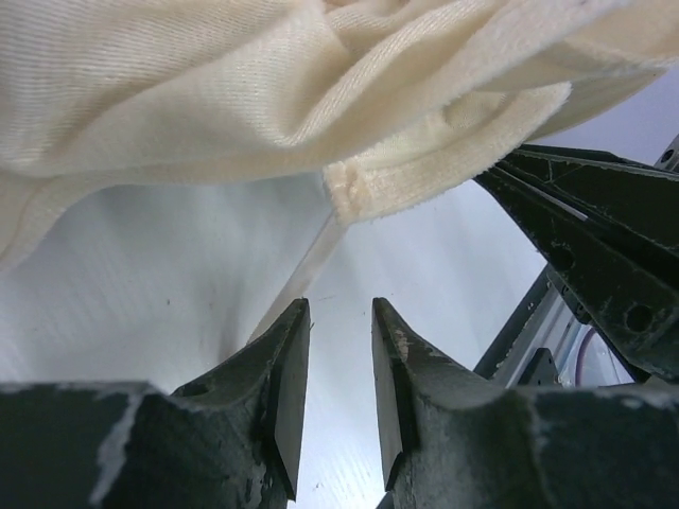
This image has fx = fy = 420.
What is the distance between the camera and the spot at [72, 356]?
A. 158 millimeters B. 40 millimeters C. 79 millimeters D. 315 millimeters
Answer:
A.
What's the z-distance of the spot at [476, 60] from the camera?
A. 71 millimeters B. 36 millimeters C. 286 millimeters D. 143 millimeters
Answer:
A.
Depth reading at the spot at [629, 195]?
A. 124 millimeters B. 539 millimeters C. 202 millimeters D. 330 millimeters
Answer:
A.
